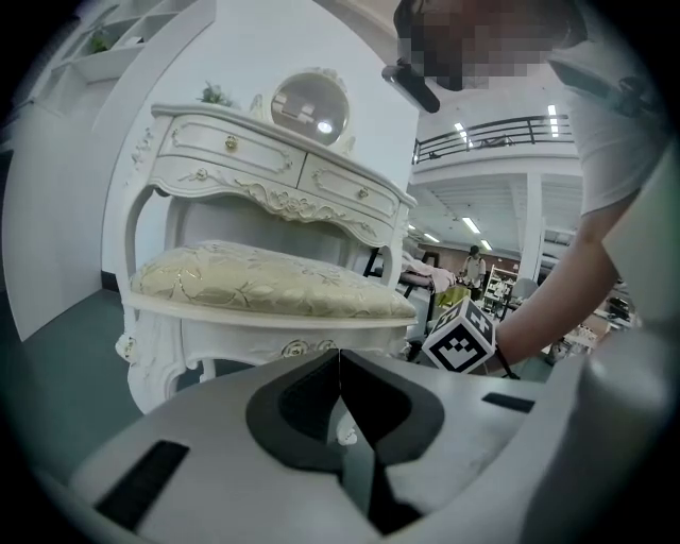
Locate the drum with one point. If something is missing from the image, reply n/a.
n/a
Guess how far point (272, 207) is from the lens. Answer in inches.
15.7
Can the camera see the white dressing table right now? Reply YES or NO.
YES
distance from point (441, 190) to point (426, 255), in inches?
130.5
